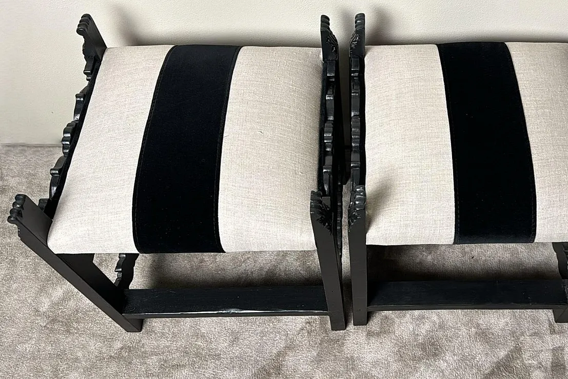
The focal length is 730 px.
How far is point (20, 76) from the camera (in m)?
1.56
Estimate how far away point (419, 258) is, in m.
1.61
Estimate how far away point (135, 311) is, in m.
1.44
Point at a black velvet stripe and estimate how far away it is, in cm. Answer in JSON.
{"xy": [184, 152], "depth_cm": 124.6}
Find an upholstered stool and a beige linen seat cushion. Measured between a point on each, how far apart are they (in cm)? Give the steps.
Upholstered stool: at (196, 172), depth ≈ 122.8 cm
Beige linen seat cushion: at (245, 154), depth ≈ 123.8 cm
Difference across the image ≈ 8.8 cm
Depth difference = 123.8 - 122.8 = 1.0 cm
Straight-line distance = √(difference across the image² + depth difference²) = √(8.8² + 1.0²) = 8.9 cm
